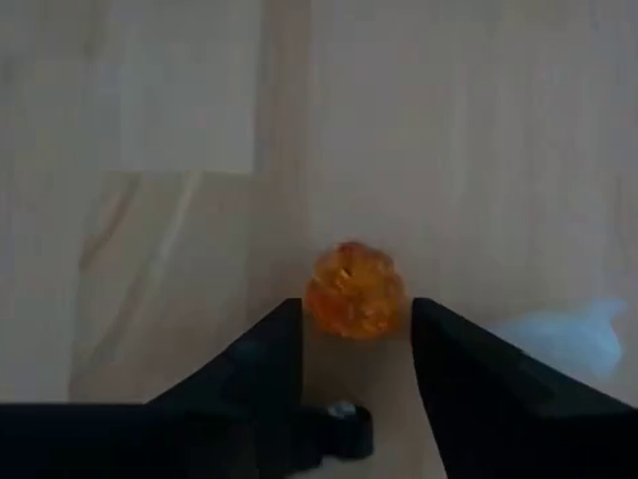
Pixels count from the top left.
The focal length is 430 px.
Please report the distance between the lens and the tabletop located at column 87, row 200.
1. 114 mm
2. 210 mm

1. 114 mm

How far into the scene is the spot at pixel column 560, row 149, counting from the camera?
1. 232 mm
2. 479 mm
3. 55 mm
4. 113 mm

4. 113 mm

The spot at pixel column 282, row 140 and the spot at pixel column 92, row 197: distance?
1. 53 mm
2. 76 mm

1. 53 mm

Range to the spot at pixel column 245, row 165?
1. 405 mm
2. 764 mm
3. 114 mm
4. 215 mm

3. 114 mm

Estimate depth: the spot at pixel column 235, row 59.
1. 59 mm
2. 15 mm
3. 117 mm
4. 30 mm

3. 117 mm

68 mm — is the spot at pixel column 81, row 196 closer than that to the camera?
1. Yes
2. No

2. No

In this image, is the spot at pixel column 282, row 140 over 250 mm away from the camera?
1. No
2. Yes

1. No

